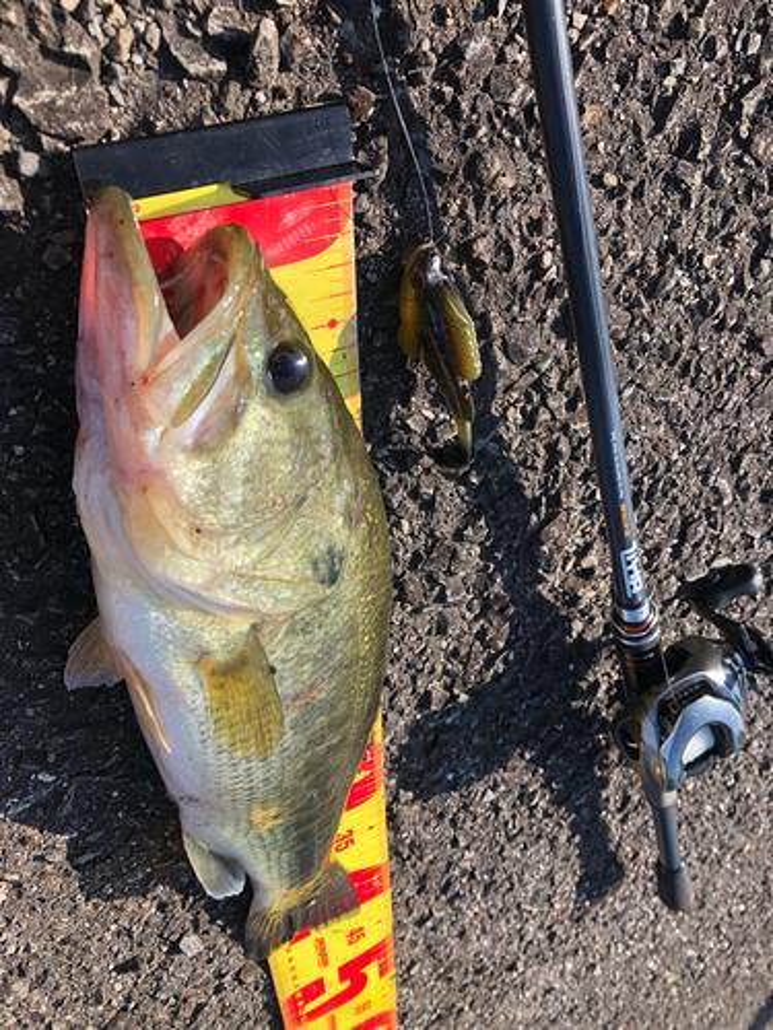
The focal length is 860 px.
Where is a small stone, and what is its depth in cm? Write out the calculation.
Location: (62, 101)
Opposite edges: (19, 79), (108, 126)
Span in pixels = √((108 − 19)² + (126 − 79)²) = 101 px
True span ≈ 4.9 cm
Distance = focal length × true span / span in pixels = 860 × 4.9 / 101 = 41.7 cm
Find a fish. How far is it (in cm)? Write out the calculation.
Location: (231, 559)
Opposite edges: (126, 194), (293, 930)
Span in pixels = √((293 − 126)² + (930 − 194)²) = 755 px
True span ≈ 36.3 cm
Distance = focal length × true span / span in pixels = 860 × 36.3 / 755 = 41.3 cm
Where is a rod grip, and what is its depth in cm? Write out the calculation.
Location: (668, 853)
Opposite edges: (656, 790), (679, 911)
Span in pixels = √((679 − 656)² + (911 − 790)²) = 123 px
True span ≈ 9.6 cm
Distance = focal length × true span / span in pixels = 860 × 9.6 / 123 = 67.1 cm
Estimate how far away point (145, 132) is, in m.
0.43
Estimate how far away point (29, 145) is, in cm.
41.6
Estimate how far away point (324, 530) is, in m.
0.42
